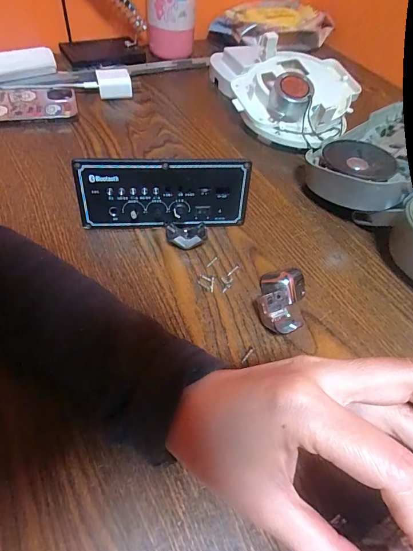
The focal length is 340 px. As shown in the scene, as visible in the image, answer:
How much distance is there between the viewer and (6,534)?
185 millimetres

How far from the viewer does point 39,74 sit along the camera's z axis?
44.3 cm

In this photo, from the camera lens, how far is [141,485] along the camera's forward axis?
0.203 m

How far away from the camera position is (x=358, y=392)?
0.134 metres

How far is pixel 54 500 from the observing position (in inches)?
7.67

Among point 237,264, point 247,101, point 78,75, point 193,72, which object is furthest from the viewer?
point 193,72

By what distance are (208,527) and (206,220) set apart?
23.4cm

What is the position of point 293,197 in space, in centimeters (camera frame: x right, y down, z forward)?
(9.4, -8.4, 37.0)

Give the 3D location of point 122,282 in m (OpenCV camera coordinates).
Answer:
(-0.071, 0.006, 0.287)

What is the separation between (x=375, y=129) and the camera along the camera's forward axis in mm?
439

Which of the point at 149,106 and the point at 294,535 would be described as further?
the point at 149,106

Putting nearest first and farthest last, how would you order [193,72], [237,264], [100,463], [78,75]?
[100,463]
[237,264]
[78,75]
[193,72]

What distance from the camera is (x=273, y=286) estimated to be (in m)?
0.280

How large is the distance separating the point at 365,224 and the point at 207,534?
28.9 cm

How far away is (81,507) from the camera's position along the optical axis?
0.194m

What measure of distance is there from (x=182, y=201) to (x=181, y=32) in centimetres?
31.6

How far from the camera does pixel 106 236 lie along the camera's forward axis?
31.9cm

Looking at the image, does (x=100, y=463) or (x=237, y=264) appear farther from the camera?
(x=237, y=264)

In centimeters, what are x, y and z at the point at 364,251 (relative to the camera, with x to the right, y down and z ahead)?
(15.4, -2.4, 33.2)

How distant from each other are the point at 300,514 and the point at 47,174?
37.5 cm

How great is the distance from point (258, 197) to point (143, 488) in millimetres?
276

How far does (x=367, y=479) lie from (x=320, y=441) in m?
0.017
